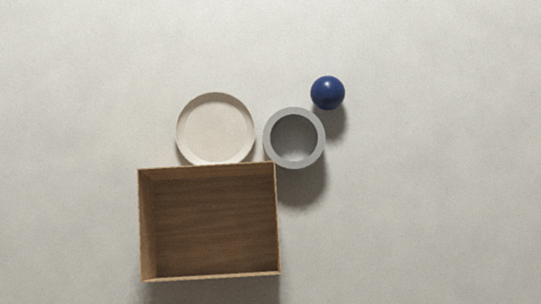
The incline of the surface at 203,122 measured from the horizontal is 0 degrees.
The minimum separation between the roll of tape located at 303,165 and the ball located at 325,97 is 1.7 centimetres.
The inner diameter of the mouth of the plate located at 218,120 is 12.7 centimetres.
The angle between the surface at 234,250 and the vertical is 90 degrees.
